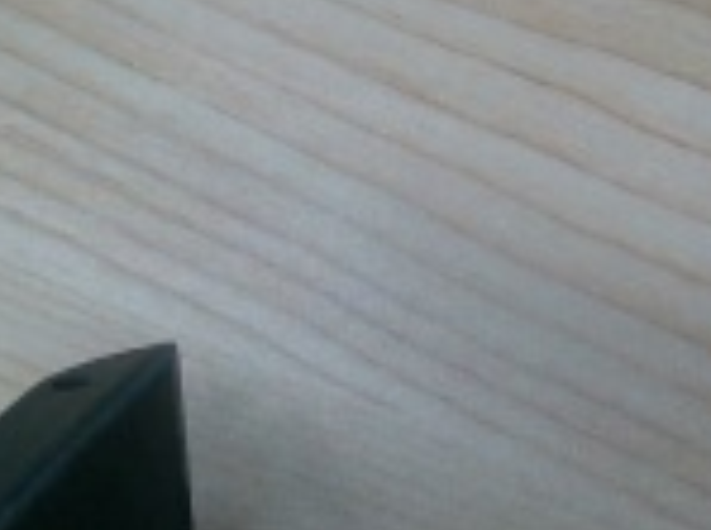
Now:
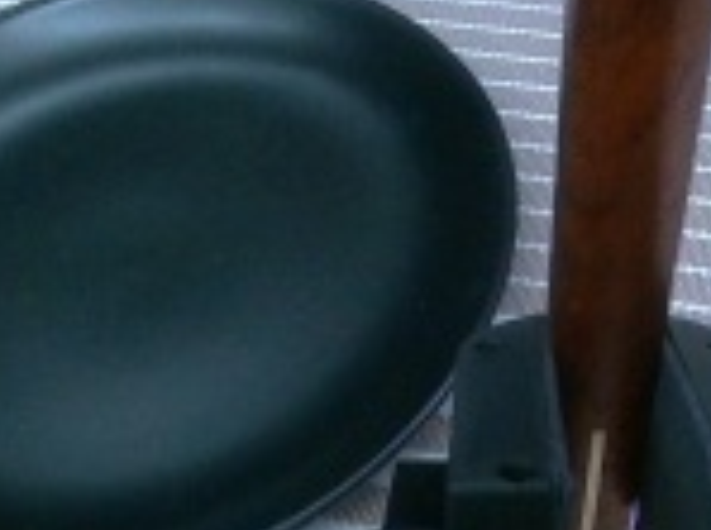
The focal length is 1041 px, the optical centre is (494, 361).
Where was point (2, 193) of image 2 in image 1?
out of view
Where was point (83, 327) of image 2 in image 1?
out of view
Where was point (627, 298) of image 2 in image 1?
moved
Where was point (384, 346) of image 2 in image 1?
out of view
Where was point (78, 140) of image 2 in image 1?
out of view
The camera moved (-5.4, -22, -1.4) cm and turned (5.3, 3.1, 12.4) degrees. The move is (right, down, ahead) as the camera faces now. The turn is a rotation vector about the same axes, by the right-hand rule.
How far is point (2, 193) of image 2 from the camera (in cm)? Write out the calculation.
In image 1: out of view, so can't triangulate
Estimated depth ~ 30.8 cm
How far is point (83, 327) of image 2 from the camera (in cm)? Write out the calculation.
In image 1: out of view, so can't triangulate
Estimated depth ~ 28.2 cm
